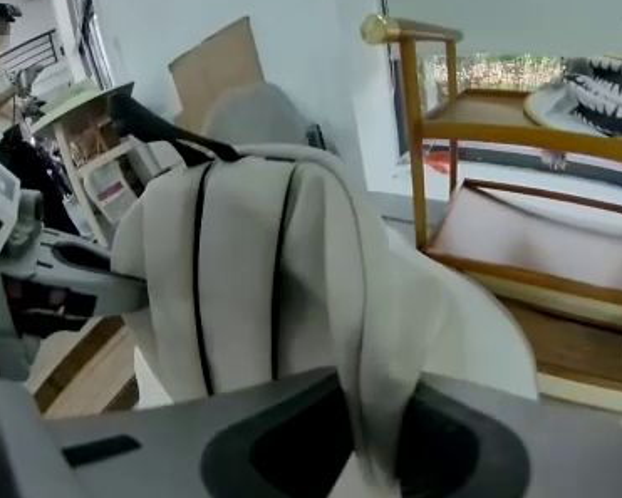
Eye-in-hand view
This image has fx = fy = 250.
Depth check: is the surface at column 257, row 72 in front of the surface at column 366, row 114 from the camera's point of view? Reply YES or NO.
NO.
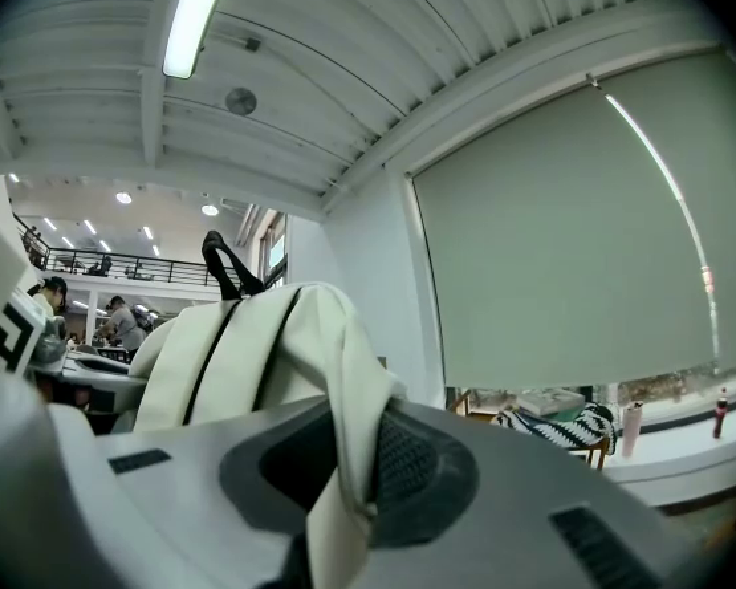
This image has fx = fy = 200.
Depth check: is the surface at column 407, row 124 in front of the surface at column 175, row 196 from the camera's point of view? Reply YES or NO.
YES.
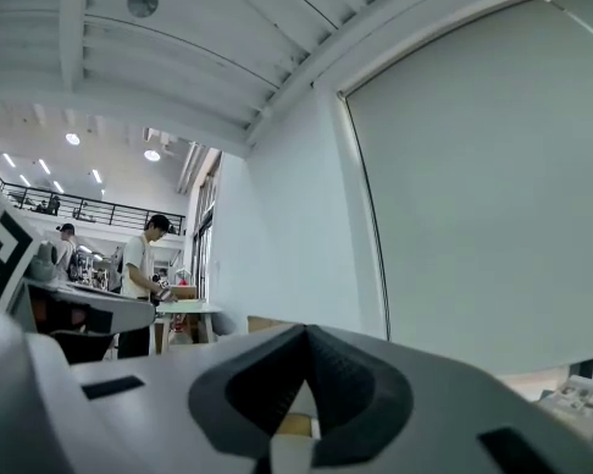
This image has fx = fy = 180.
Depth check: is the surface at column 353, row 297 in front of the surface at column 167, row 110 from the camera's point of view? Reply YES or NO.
YES.
